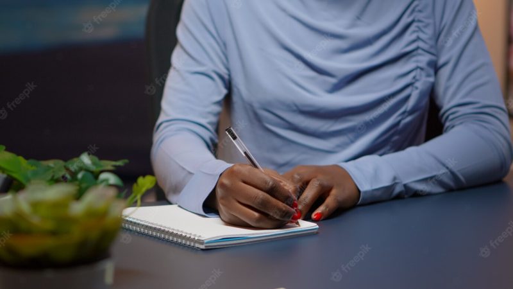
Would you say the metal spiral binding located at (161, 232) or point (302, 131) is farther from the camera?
point (302, 131)

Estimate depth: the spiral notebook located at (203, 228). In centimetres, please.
112.5 centimetres

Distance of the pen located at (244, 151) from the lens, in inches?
47.4 inches

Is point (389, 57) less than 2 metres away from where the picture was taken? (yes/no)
yes

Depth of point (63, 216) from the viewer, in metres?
0.752 metres

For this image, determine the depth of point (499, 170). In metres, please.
1.440 metres

